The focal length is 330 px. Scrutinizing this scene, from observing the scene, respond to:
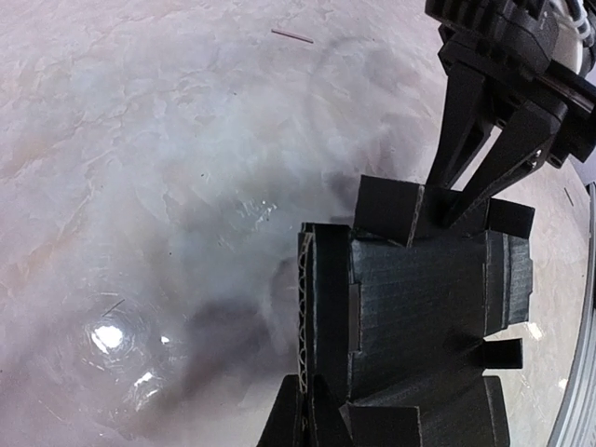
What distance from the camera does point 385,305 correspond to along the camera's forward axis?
0.480 ft

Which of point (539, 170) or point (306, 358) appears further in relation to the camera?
point (539, 170)

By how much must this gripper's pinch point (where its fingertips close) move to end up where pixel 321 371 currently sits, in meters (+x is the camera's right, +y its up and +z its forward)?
(0.006, 0.002, 0.007)

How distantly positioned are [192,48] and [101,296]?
16.2cm

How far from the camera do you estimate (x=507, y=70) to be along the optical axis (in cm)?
11.9

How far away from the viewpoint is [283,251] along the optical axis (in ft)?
0.544

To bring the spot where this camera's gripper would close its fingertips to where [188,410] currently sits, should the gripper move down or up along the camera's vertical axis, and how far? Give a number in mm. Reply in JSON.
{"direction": "down", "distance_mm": 30}

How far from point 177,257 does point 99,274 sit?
0.038 metres

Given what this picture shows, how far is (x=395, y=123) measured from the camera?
9.40 inches

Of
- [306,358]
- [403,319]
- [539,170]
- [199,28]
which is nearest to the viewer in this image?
[306,358]

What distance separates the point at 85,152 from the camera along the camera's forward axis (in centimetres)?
14.0

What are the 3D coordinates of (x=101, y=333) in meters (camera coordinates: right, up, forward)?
(-0.084, -0.047, 0.118)

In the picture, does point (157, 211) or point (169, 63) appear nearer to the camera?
point (157, 211)

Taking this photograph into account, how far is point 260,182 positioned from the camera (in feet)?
0.572

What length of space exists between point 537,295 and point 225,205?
0.287 metres

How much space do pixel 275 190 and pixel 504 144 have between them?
4.69 inches

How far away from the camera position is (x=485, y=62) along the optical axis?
0.125 metres

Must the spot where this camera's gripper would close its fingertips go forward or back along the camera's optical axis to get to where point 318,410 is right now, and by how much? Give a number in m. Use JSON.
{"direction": "back", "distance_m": 0.022}

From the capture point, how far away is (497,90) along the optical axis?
13.1 cm

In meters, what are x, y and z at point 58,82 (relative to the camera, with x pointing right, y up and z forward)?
(-0.141, 0.083, 0.144)

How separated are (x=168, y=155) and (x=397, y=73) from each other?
216 mm

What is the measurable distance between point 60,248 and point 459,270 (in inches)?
8.32

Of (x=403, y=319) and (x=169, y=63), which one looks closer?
(x=403, y=319)

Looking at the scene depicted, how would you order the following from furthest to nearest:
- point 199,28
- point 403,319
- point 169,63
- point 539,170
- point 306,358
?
1. point 539,170
2. point 199,28
3. point 169,63
4. point 403,319
5. point 306,358

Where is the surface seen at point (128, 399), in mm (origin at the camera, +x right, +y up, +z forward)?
(-72, -74, 113)

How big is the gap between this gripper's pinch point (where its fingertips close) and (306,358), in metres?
0.010

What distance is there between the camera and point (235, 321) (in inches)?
5.67
